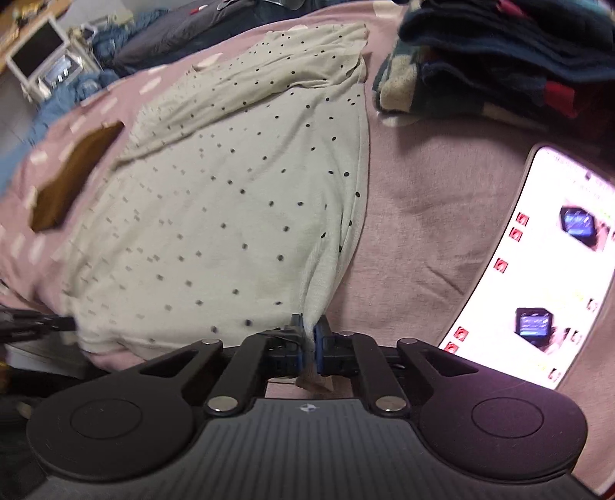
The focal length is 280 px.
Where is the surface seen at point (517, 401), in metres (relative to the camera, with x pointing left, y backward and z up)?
(-0.049, -0.046, -0.035)

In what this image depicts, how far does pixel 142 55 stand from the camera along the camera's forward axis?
3.679 ft

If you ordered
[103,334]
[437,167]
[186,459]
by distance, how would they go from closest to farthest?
[186,459] → [437,167] → [103,334]

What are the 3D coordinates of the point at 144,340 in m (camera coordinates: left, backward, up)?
(0.132, -0.195, -0.073)

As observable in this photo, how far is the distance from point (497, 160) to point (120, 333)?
319mm

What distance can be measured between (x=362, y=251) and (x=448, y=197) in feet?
0.211

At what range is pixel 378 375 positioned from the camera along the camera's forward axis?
0.222 ft

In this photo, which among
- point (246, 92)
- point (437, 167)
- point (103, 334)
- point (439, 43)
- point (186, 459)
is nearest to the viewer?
point (186, 459)

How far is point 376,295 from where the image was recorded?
161 mm

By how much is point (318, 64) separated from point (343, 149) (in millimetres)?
159

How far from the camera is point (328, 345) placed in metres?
0.096

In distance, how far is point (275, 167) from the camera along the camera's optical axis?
0.247 meters

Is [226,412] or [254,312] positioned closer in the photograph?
[226,412]

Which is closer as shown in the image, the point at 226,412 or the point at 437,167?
the point at 226,412

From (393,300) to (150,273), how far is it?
0.218 m

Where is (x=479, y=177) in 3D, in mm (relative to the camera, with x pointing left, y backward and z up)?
(-103, -146, 43)

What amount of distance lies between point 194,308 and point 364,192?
15.0 cm

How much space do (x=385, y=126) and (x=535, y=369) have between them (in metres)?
0.204

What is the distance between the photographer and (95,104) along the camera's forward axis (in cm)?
69.5

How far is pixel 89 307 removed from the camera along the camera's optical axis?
0.271 m

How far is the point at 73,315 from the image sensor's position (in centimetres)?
28.0

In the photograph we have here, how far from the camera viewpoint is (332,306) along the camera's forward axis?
6.66 inches

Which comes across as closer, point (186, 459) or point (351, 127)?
point (186, 459)
